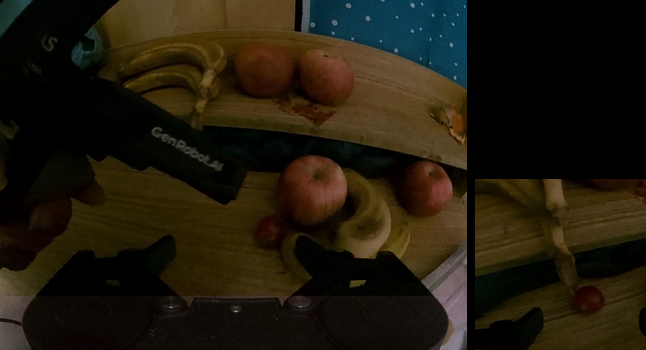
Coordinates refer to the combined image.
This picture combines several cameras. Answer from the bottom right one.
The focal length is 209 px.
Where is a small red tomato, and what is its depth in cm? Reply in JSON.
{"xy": [589, 299], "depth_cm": 17.3}
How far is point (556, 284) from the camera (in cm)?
18.9
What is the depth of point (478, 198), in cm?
13.7
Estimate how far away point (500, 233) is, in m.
0.129
